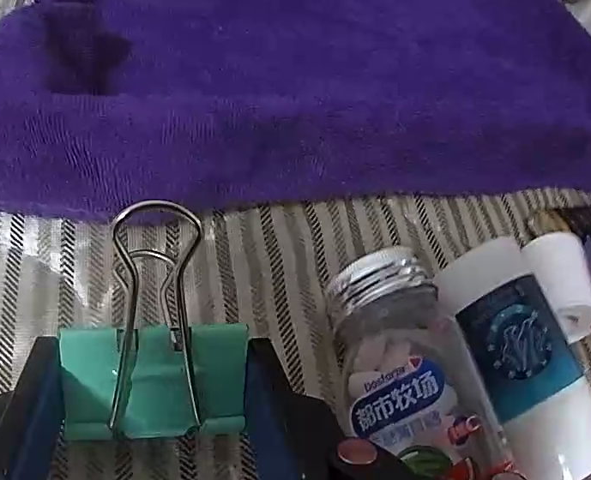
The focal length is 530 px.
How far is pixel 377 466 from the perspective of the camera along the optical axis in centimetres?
7.9

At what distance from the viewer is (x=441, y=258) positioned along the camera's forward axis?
186 mm

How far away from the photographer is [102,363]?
10.2cm

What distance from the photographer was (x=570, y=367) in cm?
13.3

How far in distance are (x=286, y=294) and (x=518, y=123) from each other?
0.369ft

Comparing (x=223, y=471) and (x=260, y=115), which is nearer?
(x=223, y=471)

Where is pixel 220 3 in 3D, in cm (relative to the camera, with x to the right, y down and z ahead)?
(-3.1, -11.2, 23.0)

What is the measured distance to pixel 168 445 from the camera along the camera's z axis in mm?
121

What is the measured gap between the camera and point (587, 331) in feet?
0.570

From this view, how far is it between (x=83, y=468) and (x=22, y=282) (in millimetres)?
56

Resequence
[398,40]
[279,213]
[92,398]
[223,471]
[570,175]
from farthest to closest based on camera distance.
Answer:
1. [398,40]
2. [570,175]
3. [279,213]
4. [223,471]
5. [92,398]

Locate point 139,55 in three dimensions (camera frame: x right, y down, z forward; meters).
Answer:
(-0.060, -0.074, 0.193)

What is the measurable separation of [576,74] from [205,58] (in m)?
0.249

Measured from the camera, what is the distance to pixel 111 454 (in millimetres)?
115

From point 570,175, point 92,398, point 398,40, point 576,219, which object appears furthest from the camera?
point 398,40

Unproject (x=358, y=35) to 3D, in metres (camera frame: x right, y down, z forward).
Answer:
(0.035, -0.100, 0.248)

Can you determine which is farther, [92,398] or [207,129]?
[207,129]

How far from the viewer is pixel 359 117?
15.9cm

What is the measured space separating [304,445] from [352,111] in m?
0.105

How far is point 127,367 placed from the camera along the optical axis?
0.338 ft

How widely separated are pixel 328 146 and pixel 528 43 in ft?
0.796

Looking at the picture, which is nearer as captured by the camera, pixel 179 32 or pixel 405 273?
pixel 405 273
